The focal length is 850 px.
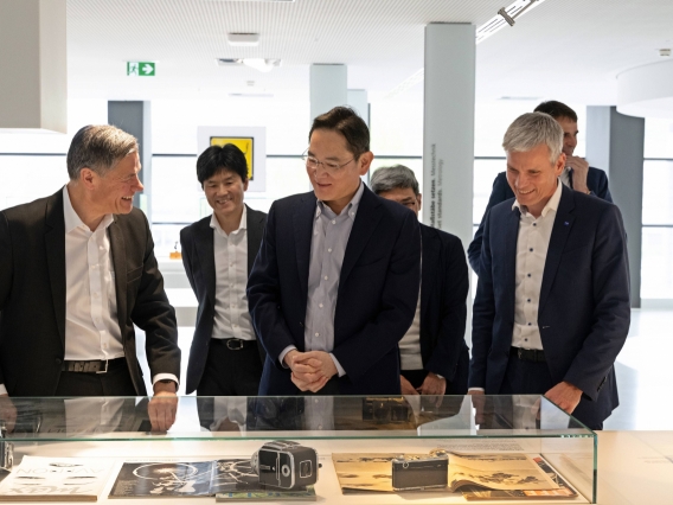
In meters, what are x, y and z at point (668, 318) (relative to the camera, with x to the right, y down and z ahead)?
(6.07, 1.20, 15.64)

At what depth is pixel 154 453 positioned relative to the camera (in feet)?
7.35

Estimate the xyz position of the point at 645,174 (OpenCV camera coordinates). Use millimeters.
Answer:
(6223, -1565, 17258)

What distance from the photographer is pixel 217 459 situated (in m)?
2.25

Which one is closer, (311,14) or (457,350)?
(457,350)

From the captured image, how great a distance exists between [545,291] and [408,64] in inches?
379

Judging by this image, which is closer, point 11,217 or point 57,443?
point 57,443

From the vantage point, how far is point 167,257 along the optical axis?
42.2 ft

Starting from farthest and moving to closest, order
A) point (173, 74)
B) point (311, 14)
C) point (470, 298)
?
point (173, 74)
point (470, 298)
point (311, 14)

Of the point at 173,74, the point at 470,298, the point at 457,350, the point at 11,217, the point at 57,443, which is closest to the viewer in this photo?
the point at 57,443

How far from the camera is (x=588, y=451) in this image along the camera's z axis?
2113 mm

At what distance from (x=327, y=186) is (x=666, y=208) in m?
15.8

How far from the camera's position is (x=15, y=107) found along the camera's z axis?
2803 millimetres

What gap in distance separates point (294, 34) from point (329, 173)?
7.22m

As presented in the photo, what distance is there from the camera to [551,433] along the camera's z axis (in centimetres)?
212

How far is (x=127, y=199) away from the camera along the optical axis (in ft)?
10.2

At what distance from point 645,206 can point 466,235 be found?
940 cm

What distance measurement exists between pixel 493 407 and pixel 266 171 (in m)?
14.4

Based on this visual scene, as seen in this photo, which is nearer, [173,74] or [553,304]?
[553,304]

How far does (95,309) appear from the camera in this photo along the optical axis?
310 centimetres

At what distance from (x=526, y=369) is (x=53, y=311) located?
181 centimetres

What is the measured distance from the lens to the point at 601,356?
3.20m

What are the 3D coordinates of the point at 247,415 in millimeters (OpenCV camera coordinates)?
(-240, 437, 2285)
